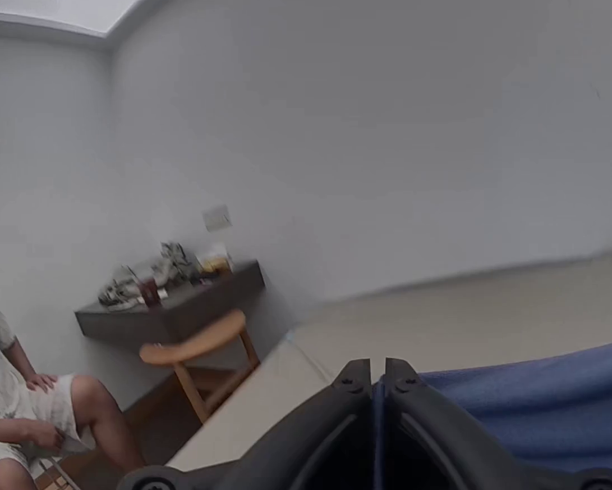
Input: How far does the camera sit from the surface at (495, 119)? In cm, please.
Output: 97.2 centimetres
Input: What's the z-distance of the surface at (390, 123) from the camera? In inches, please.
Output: 45.2 inches
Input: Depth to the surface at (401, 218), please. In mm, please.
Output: 1224 millimetres
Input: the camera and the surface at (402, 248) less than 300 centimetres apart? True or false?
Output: true
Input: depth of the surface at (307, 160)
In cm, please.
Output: 133.5 centimetres
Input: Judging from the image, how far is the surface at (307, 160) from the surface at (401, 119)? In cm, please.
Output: 43.3 centimetres
